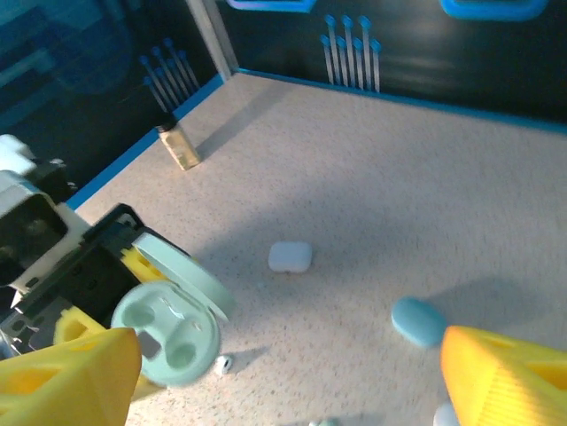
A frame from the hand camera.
In this photo, of the spot at <366, 159> and the spot at <123, 238>, the one closer to the camera is the spot at <123, 238>.
The vector from the spot at <353, 163> to the spot at <442, 131> has a length of 15.5 cm.
The spot at <353, 163> lies at roughly 57.4 cm from the camera.
The vector from the spot at <123, 238> to the spot at <234, 220> has a length of 35.7 cm.
